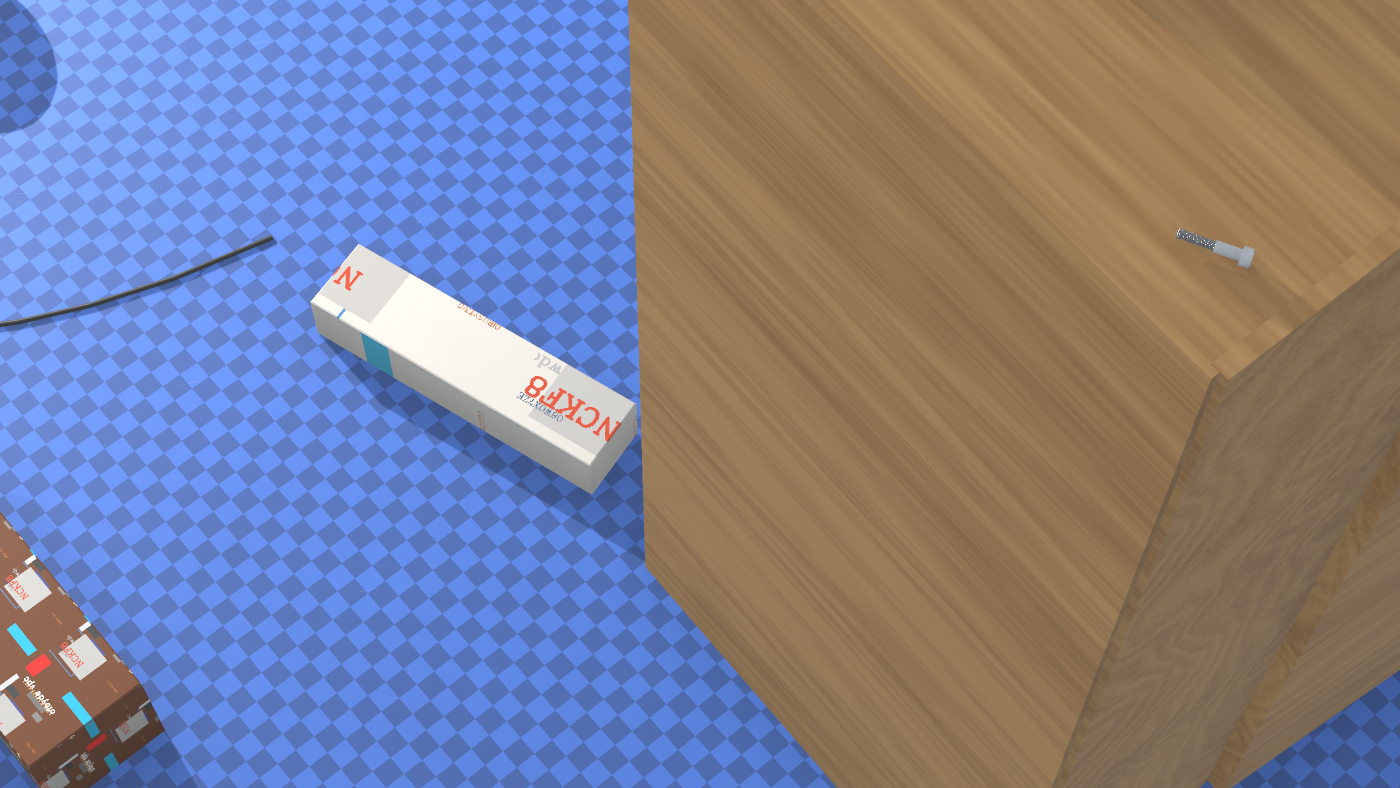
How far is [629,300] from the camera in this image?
4.902ft

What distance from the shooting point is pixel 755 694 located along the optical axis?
1378mm

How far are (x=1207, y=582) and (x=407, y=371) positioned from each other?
24.23 inches

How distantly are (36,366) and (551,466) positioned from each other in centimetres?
31.0

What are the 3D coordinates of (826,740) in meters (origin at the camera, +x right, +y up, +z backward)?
(0.066, -0.181, -1.317)

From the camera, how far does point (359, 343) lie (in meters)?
1.456

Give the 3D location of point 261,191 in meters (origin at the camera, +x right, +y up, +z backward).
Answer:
(-0.266, 0.123, -1.528)

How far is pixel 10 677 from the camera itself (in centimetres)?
130.6

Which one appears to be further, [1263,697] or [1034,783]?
[1263,697]

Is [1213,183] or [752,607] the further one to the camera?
[752,607]

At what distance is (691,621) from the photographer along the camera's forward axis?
139.8 cm

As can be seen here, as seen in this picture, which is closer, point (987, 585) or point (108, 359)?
point (987, 585)

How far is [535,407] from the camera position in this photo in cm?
141.8

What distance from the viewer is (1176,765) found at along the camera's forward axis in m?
1.241

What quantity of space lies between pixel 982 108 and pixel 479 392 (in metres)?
0.667

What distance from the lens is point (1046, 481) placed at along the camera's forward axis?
89.3 cm

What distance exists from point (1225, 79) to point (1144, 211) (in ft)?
0.190
